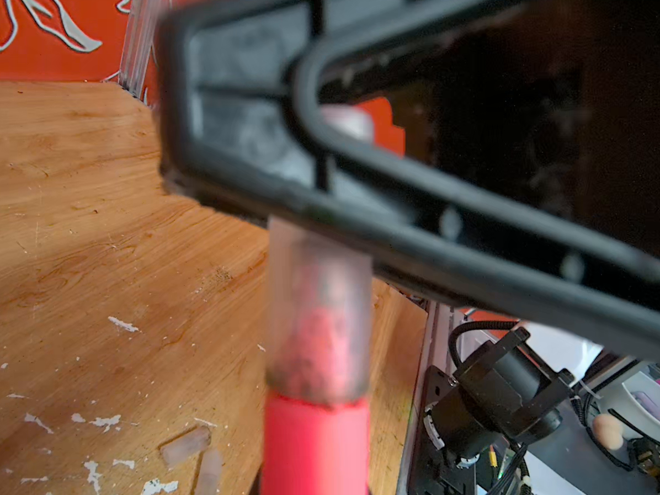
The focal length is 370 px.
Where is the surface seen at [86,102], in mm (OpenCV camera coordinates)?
(-401, -222, 590)

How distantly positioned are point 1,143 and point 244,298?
339mm

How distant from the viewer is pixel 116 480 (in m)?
0.238

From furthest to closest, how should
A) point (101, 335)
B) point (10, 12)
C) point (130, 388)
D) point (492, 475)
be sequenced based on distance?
point (10, 12), point (492, 475), point (101, 335), point (130, 388)

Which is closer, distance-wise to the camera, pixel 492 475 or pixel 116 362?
pixel 116 362

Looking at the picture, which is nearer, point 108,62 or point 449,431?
point 449,431

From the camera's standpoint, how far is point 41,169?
0.423m

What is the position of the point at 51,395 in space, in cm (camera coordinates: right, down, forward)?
(-20.7, 10.3, 25.5)

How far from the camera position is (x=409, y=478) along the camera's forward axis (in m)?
0.368

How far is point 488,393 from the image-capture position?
0.354 m

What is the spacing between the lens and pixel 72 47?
2.041 feet

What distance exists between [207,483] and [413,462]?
0.219 m

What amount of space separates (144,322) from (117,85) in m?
0.544

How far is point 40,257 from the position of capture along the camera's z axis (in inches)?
13.22

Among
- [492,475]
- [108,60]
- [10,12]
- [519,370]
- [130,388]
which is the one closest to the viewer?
[130,388]

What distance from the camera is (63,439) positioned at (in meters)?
0.239

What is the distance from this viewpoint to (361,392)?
4.9 cm

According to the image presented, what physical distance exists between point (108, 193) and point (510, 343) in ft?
1.578

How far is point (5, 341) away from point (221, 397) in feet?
0.572

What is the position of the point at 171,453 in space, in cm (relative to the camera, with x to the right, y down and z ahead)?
(-11.8, 14.3, 26.1)

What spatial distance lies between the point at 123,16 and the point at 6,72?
0.231 meters

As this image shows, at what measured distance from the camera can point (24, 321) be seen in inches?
11.17

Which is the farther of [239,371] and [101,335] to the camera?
[239,371]
